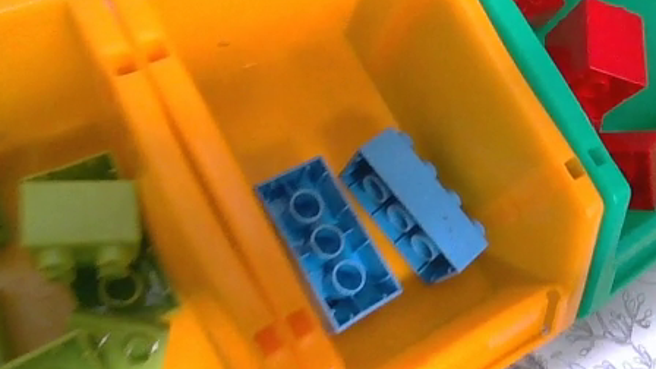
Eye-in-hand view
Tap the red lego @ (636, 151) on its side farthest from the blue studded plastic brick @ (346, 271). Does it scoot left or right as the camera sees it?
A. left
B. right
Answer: A. left
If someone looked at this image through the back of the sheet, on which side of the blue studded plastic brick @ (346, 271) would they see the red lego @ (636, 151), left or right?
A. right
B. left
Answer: B. left
